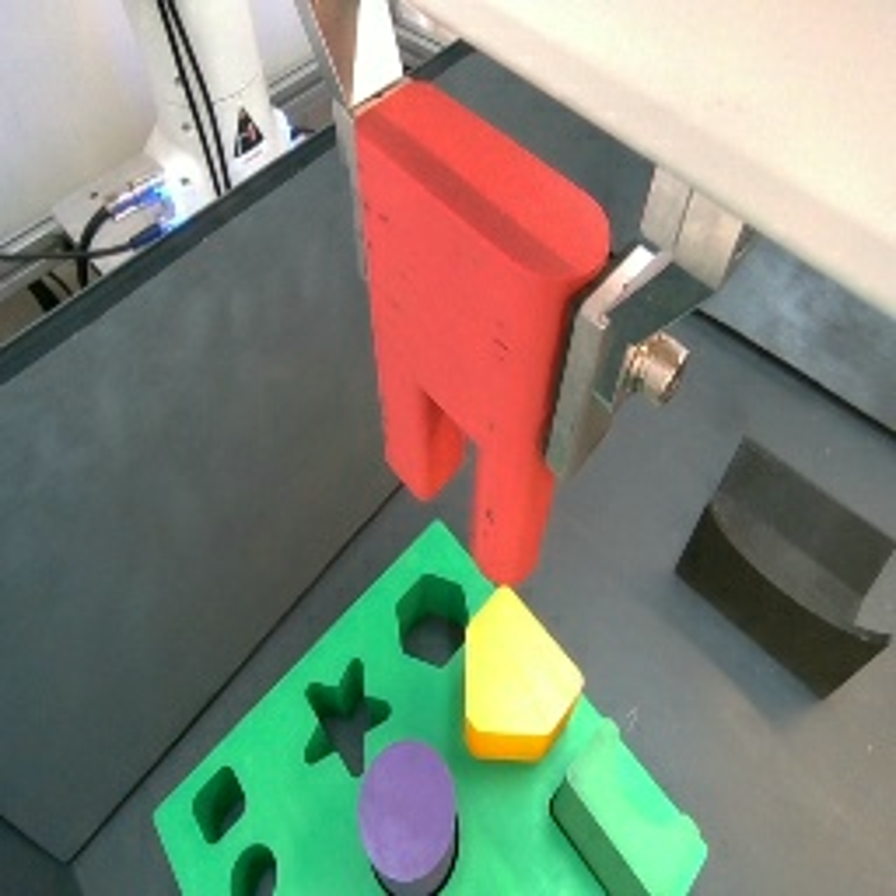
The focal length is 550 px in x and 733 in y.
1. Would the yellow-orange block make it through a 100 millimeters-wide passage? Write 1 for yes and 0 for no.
1
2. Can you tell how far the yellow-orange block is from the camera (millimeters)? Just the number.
301
